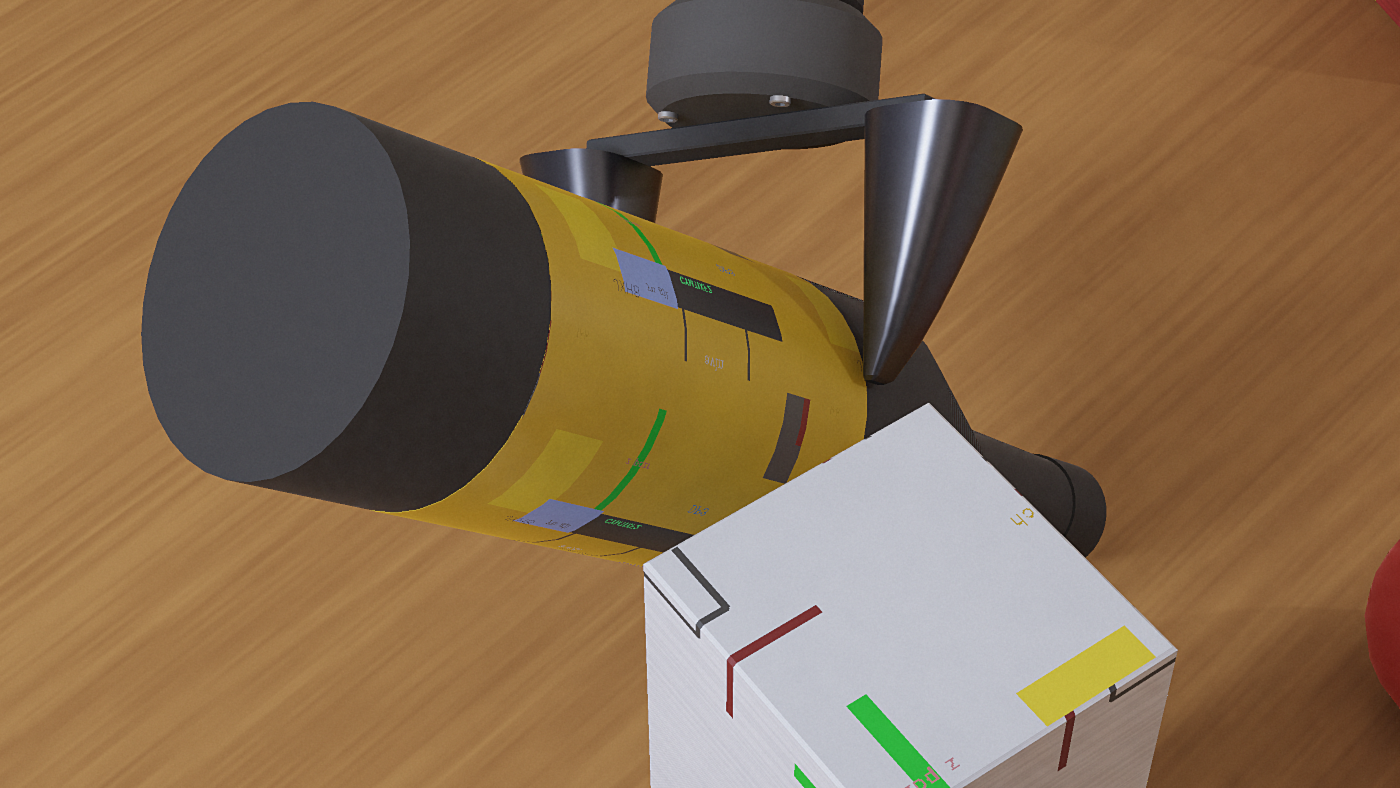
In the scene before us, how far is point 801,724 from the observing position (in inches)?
19.43

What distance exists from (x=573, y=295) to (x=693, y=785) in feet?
0.354

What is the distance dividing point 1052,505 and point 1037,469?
0.036ft

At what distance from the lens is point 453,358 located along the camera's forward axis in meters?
0.504

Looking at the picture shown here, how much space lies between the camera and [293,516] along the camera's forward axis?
77.5cm

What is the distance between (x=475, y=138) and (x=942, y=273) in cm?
31.0

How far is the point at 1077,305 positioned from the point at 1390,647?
173 millimetres

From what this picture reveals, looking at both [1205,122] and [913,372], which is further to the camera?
[1205,122]

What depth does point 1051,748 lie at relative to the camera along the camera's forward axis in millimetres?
499

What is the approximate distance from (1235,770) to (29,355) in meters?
0.383

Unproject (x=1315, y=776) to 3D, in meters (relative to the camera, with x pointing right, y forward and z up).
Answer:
(0.167, 0.715, -0.104)

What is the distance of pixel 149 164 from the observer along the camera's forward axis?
87.0 cm

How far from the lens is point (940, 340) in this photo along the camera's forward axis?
2.685 feet

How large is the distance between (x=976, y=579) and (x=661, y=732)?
0.083 metres

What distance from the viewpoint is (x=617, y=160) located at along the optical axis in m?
0.661

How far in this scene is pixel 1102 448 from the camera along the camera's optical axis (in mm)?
790

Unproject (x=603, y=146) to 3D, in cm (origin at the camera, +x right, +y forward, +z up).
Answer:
(-2.4, 66.8, 6.3)

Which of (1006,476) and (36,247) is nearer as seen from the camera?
(1006,476)

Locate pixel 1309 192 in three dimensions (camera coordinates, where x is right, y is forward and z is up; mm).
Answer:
(198, 860, 66)

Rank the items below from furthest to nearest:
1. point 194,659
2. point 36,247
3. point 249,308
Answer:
point 36,247 > point 194,659 > point 249,308

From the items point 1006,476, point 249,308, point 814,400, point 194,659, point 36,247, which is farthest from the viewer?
point 36,247

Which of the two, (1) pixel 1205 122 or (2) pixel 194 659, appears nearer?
(2) pixel 194 659

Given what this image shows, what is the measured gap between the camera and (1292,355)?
814mm
